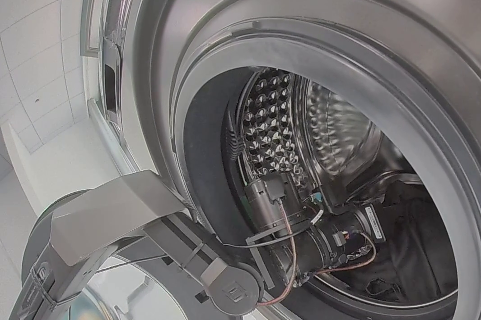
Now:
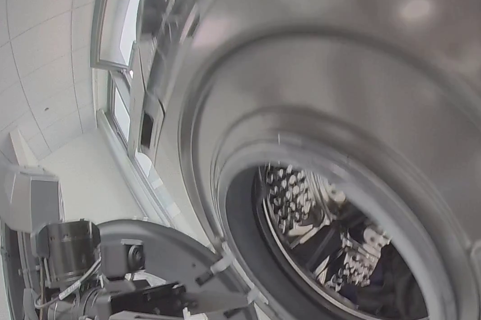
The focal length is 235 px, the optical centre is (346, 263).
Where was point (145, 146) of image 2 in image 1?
[111, 111]
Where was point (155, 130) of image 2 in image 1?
[116, 85]
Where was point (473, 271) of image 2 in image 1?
out of view
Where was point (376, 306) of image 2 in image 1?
[375, 287]
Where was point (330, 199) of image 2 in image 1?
[322, 169]
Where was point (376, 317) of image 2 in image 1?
[376, 299]
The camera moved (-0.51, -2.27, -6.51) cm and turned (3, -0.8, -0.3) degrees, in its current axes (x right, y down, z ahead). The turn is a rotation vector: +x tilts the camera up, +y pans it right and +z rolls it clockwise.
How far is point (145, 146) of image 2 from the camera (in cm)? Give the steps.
Same point in image 1: (111, 111)
Lens distortion: too large to triangulate
Depth by eye ≈ 29.1 cm
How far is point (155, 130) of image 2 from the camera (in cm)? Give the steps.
Same point in image 1: (116, 85)
Lens distortion: too large to triangulate
Depth by eye ≈ 23.7 cm
